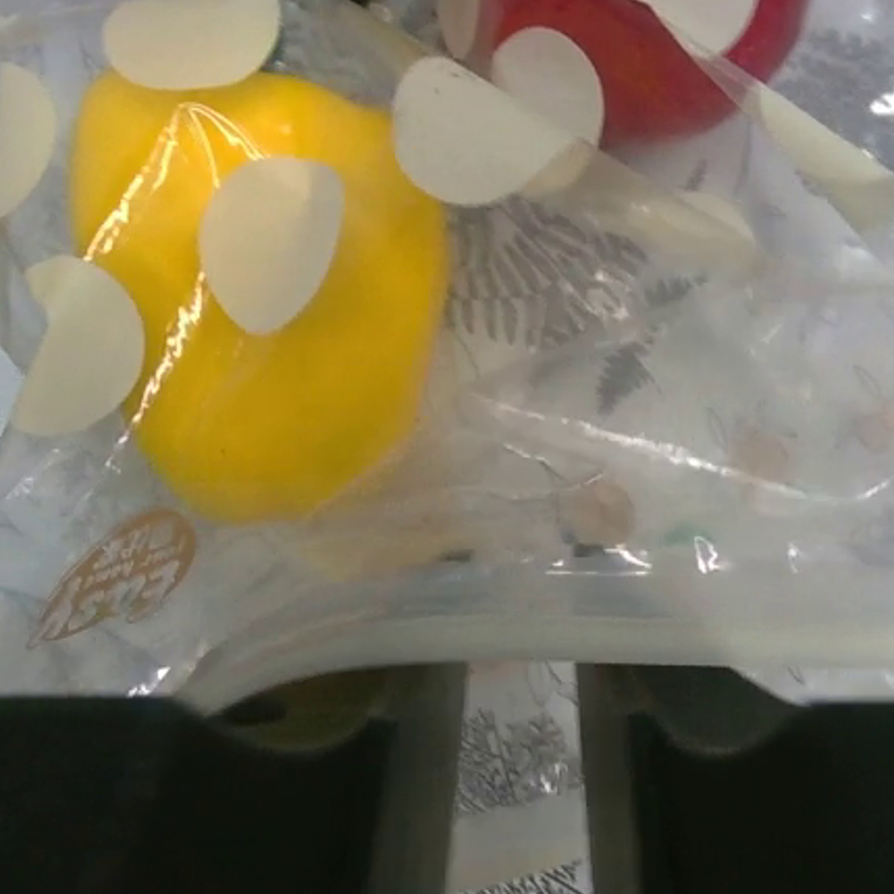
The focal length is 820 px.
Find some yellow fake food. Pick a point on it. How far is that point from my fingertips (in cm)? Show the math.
Where the fingertips would meet: pixel (521, 563), depth: about 14.9 cm
Yellow fake food: pixel (258, 427), depth: about 13.3 cm
Forward = object depth - fingertip depth = 13.3 - 14.9 = -1.6 cm
Right of the fingertips: about -4.2 cm
Down from the fingertips: about -2.4 cm
Straight-line distance = sqrt(forward^2 + right^2 + down^2) = sqrt((-1.6)^2 + (-4.2)^2 + (-2.4)^2) = 5.1 cm
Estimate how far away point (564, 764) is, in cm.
19.7
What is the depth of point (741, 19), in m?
0.157
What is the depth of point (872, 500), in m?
0.200
